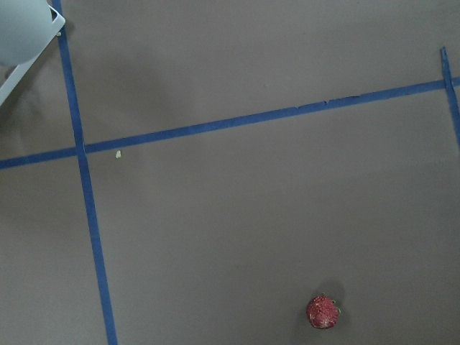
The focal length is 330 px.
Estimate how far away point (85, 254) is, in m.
0.34
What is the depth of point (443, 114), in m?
0.35
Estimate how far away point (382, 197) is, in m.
0.34
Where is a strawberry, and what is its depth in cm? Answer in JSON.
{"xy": [323, 313], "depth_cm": 32.0}
